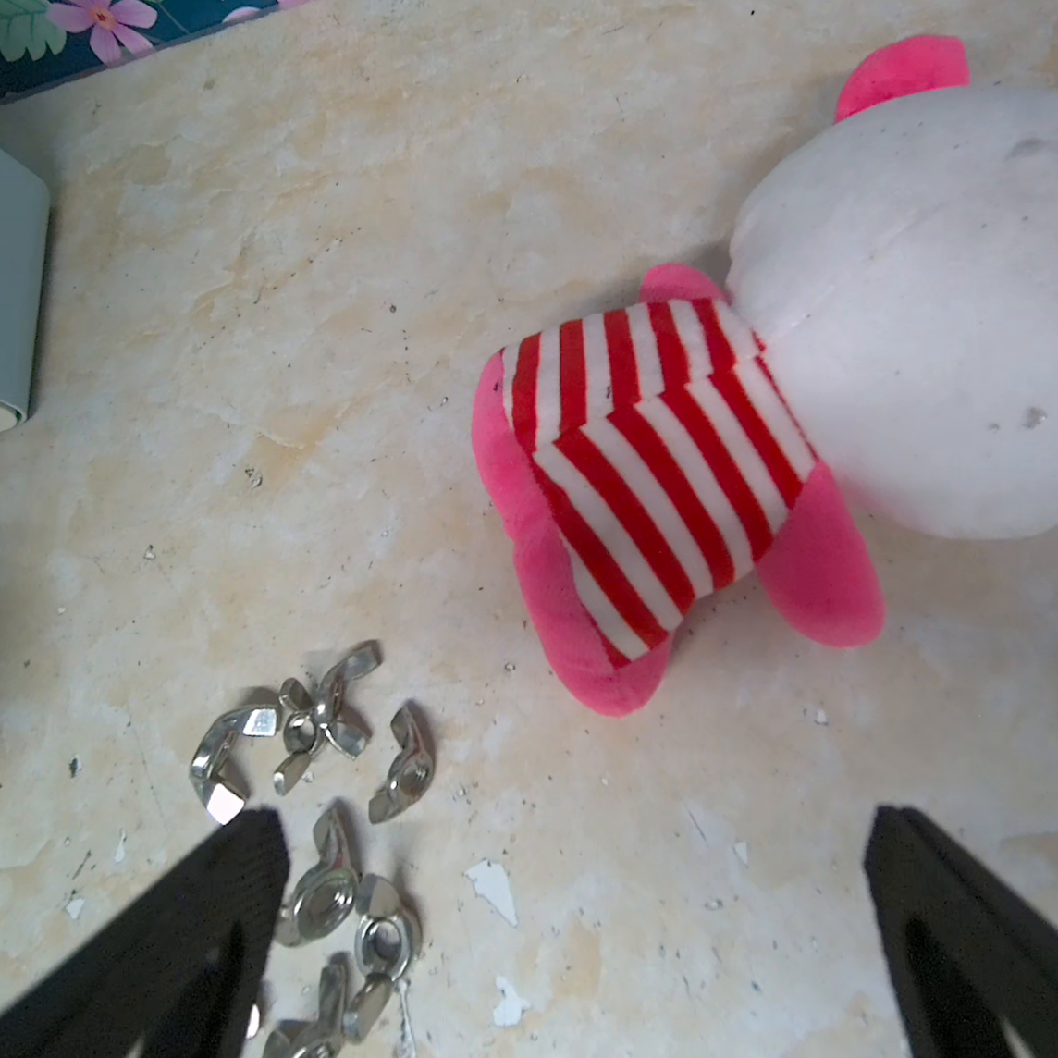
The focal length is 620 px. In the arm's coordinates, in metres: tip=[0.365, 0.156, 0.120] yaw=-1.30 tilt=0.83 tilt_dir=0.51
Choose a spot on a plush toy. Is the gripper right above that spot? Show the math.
Plush toy: pixel (977, 327)
Where the gripper would land: (638, 787)
Error right in the picture ~ 0.085 m
Error up in the picture ~ 0.092 m
Picture right, in the arm's axes = (cos(yaw), sin(yaw)) = (cos(-1.30), sin(-1.30)) = (0.267, -0.964)
Picture up, in the arm's axes = (-sin(yaw), cos(yaw)) = (0.964, 0.267)
Move = error right * picture right + error up * picture up = 0.085 * (0.267, -0.964) + 0.092 * (0.964, 0.267) = (0.111, -0.057) m
New position = tip + move = (0.365, 0.156) + (0.111, -0.057) = (0.476, 0.099) m
Distance to move = sqrt(0.111**2 + (-0.057)**2) = 0.125 m
Lined up (within 0.02 m)? 0.125 >= 0.02, so no
